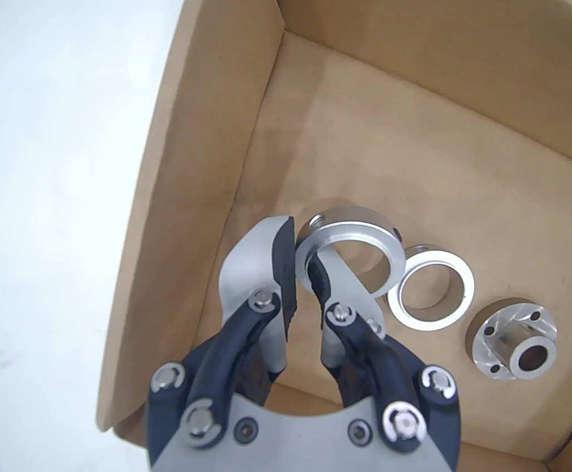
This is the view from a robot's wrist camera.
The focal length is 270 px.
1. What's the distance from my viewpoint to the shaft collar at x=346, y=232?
Looks like 11.8 cm.
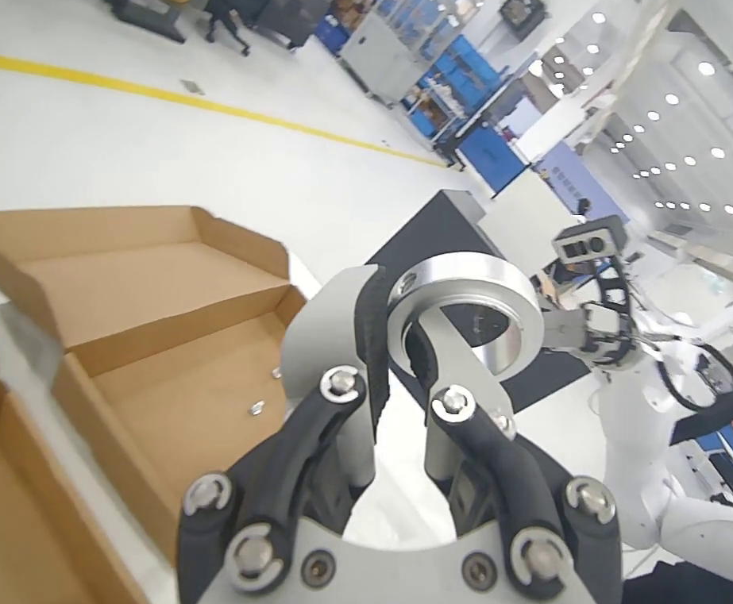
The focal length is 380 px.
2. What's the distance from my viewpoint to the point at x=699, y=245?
Looks like 609.9 cm.
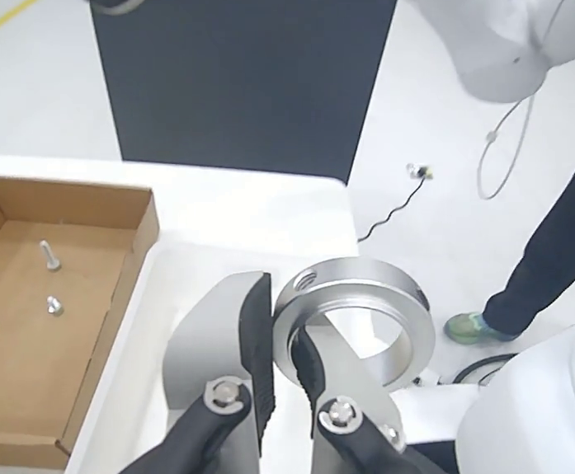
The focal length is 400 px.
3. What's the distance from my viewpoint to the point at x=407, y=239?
Looks like 180.7 cm.
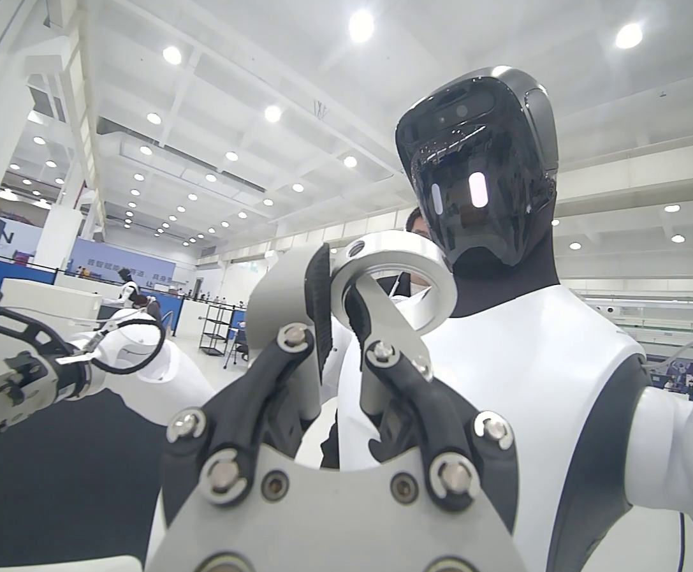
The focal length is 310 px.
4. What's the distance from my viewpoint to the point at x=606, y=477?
Looks like 21.7 cm.
